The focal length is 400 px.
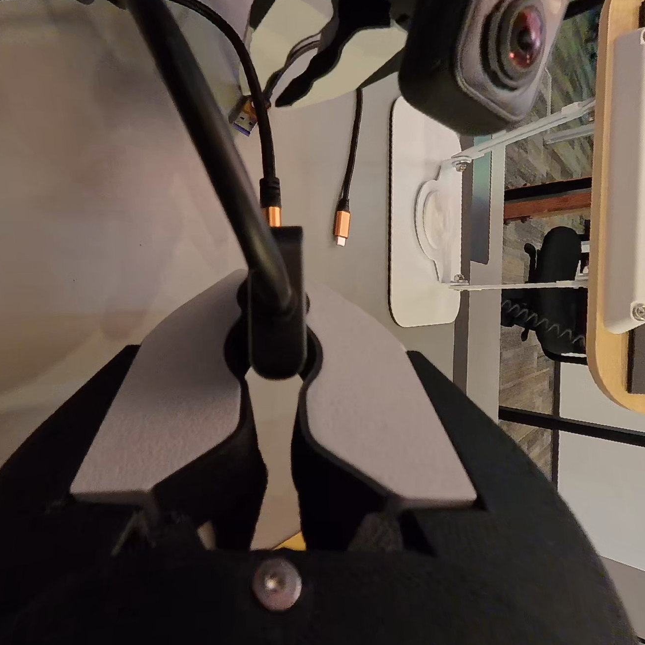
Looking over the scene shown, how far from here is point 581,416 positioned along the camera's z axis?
14.001ft

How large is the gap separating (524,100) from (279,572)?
141 millimetres

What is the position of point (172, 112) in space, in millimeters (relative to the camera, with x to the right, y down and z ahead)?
(-83, -115, 205)

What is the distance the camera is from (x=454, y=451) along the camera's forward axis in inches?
2.95

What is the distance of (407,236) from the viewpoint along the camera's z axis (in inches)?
16.15

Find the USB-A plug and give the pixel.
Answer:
[244, 115]

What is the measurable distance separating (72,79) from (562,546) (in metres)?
0.229

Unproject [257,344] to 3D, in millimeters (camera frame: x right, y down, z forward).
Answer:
(-13, 4, 75)

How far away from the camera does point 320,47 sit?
22.7cm

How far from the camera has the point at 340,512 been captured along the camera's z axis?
7.4cm

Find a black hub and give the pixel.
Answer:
[275, 328]

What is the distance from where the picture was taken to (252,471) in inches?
10.27

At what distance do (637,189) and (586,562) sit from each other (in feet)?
1.053

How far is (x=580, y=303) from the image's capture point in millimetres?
1798

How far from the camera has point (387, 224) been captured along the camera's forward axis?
0.386 m

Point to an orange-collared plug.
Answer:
(271, 213)
